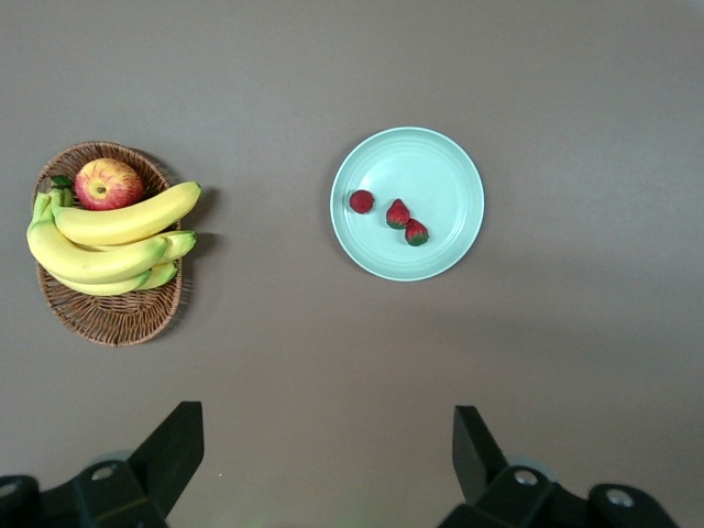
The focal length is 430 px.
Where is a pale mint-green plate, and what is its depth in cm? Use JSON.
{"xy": [416, 165], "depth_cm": 56.5}
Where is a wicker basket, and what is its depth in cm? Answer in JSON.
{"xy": [125, 319], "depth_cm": 61.2}
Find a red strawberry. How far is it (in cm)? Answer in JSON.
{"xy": [397, 215], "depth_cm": 55.0}
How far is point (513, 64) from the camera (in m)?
0.54
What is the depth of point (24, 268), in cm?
62.0
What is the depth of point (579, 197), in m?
0.57
